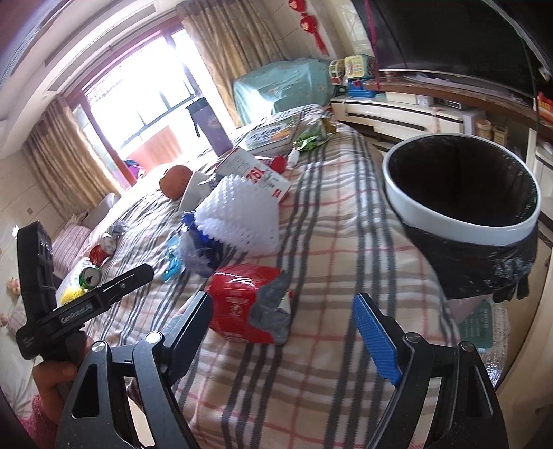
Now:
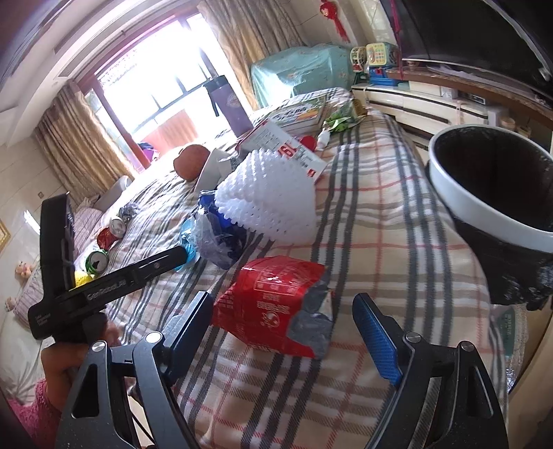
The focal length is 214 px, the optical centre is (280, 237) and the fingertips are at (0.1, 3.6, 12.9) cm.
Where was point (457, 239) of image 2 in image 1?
[404, 241]
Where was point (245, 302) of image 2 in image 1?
[218, 299]
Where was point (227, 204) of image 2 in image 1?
[205, 223]
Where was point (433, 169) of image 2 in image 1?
[386, 180]
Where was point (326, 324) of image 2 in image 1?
[285, 317]
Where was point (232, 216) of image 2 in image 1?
[209, 233]
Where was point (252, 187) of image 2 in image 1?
[224, 208]
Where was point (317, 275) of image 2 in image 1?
[274, 276]
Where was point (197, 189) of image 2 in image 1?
[181, 208]
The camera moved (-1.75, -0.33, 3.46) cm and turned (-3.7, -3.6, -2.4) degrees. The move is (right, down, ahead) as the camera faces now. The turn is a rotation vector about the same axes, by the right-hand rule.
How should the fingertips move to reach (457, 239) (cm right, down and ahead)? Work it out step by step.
Match in image 1: (404, 241)
Lens distortion: too large to triangulate
Estimated depth ≈ 12.0 cm
Right of the camera ≈ 13.4 cm
Down from the camera ≈ 0.2 cm
From the fingertips = (right, down, depth) − fingertips = (13.4, 0.2, 12.0) − (0.1, 3.6, 12.9) = (13.3, -3.4, -0.9) cm
Between the fingers? no
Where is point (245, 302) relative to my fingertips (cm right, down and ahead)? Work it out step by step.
Match in image 1: (218, 299)
Lens distortion: too large to triangulate
Estimated depth ≈ 11.1 cm
Right of the camera ≈ -1.9 cm
Down from the camera ≈ 3.5 cm
From the fingertips = (right, down, depth) − fingertips = (-1.9, 3.5, 11.1) − (0.1, 3.6, 12.9) = (-2.0, -0.1, -1.8) cm
Between the fingers? maybe
